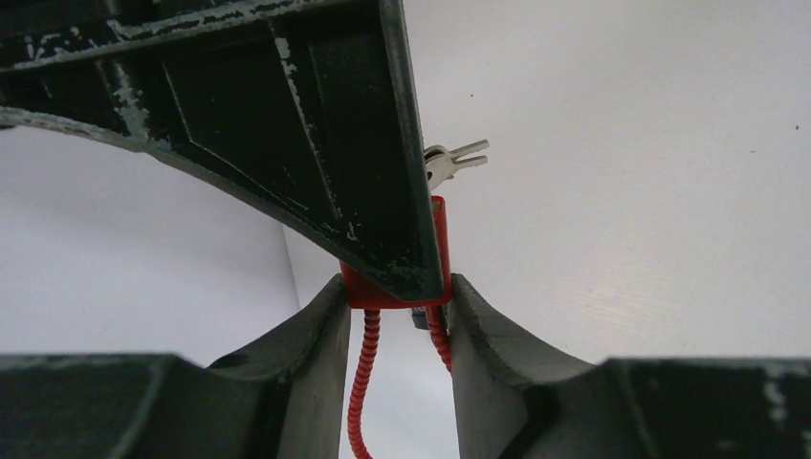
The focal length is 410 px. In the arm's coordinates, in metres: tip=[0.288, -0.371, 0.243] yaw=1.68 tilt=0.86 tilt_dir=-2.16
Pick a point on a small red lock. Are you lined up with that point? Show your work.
Small red lock: at (367, 296)
Where the gripper would land if lowered straight down: (605, 171)
Error right in the picture ~ 0.008 m (as if seen from straight overhead; perspective puts the point's pixel left of the landing spot)
Error up in the picture ~ 0.006 m (as if seen from straight overhead; perspective puts the point's pixel below the landing spot)
Picture right, in the arm's axes = (cos(yaw), sin(yaw)) = (cos(1.68), sin(1.68)) = (-0.109, 0.994)
Picture up, in the arm's axes = (-sin(yaw), cos(yaw)) = (-0.994, -0.109)
Move = error right * picture right + error up * picture up = 0.008 * (-0.109, 0.994) + 0.006 * (-0.994, -0.109) = (-0.007, 0.007) m
New position = tip + move = (0.288, -0.371) + (-0.007, 0.007) = (0.281, -0.364) m
Distance to move = sqrt((-0.007)**2 + 0.007**2) = 0.010 m
Lined up (within 0.02 m)? 0.010 < 0.02, so yes
